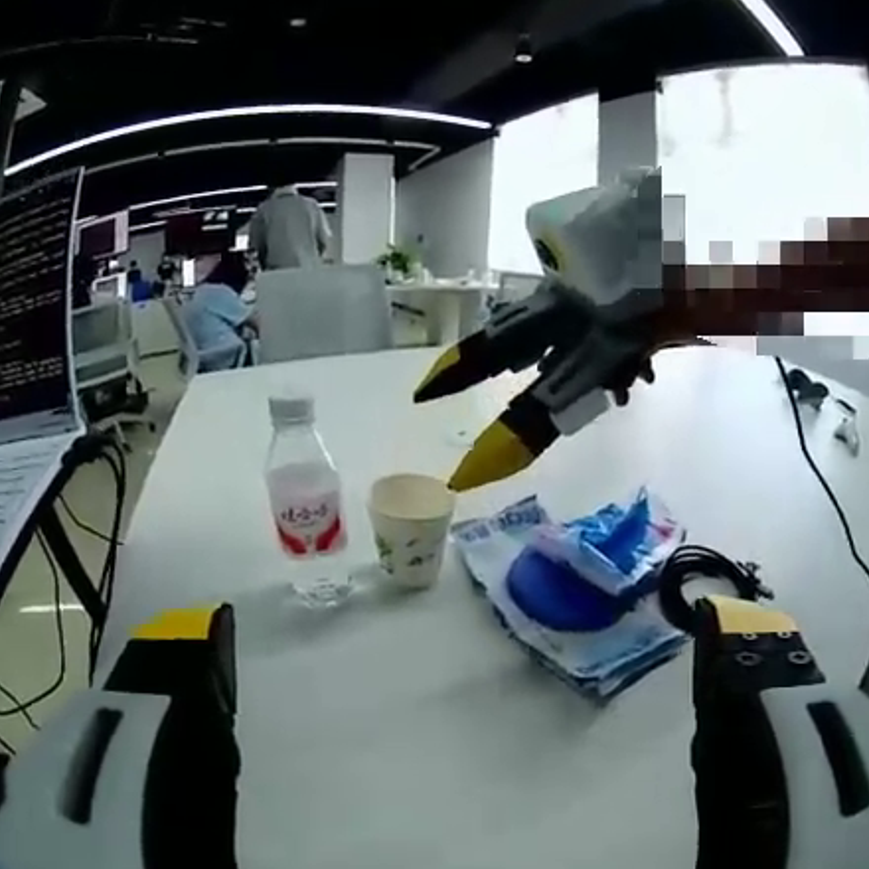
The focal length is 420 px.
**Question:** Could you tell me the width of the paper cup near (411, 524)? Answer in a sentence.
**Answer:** From the image, the width of the paper cup near (411, 524) is estimated at 5.7 cm.

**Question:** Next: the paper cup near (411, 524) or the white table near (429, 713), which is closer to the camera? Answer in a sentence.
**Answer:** Looking at the paper cup near (411, 524) and the white table near (429, 713), what sits nearer the lens is the white table.

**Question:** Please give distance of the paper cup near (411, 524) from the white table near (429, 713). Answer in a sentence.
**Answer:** Between the paper cup near (411, 524) and the white table near (429, 713), the distance is 13.9 cm.

